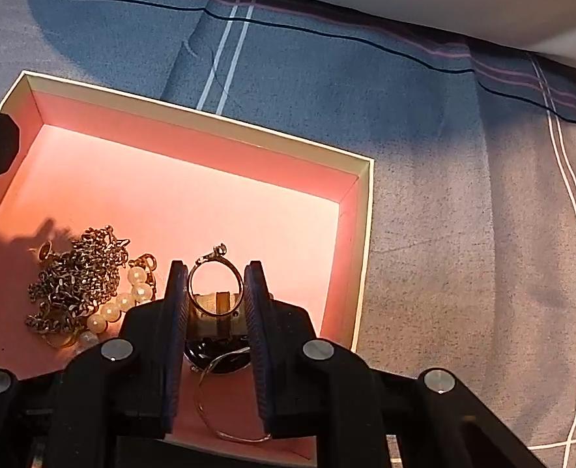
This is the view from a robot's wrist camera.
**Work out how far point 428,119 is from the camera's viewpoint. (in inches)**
11 in or so.

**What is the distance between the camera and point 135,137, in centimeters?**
Looks like 22 cm.

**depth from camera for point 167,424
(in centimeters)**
7 cm from the camera.

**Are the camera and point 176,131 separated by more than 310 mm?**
no

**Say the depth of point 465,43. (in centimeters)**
31 cm from the camera.

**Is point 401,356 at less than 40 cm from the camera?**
yes

